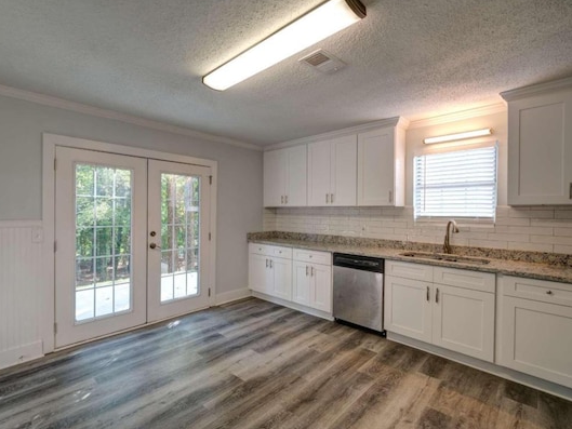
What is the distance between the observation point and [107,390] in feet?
6.99

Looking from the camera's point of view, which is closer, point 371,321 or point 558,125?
point 558,125

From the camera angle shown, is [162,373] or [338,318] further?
[338,318]

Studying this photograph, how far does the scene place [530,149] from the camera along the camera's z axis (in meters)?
2.64

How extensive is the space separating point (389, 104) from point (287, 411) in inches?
112

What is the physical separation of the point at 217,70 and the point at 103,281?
8.21 feet

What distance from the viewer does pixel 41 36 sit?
5.39ft

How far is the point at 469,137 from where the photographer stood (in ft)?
10.4

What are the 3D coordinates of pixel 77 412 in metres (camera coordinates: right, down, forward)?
(-1.45, 1.37, 1.89)

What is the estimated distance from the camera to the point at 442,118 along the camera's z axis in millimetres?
3338

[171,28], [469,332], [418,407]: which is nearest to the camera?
[171,28]

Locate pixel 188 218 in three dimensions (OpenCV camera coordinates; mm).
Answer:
(-1337, 56, 3777)

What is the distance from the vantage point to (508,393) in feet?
7.77

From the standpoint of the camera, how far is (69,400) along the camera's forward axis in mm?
1993

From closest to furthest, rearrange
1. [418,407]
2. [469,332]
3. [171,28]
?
[171,28], [418,407], [469,332]

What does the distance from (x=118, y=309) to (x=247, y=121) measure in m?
2.64

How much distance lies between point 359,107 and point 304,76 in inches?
37.5

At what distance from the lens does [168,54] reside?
6.24ft

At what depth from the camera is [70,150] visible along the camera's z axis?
2715 mm

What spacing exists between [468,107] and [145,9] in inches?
121

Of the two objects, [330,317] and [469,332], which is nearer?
[469,332]

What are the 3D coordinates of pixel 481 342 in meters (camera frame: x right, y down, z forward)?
(1.68, 1.11, 2.63)

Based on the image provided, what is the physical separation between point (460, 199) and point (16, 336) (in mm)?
4612
